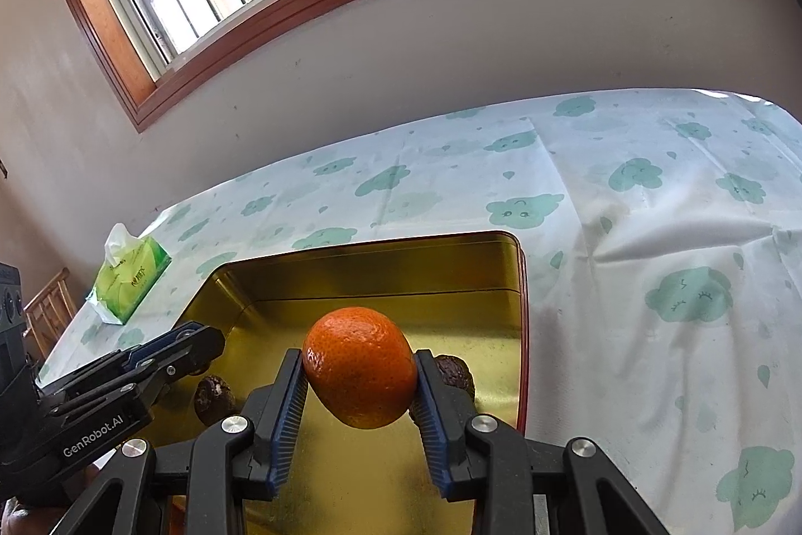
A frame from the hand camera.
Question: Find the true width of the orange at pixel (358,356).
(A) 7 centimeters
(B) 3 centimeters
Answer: (B)

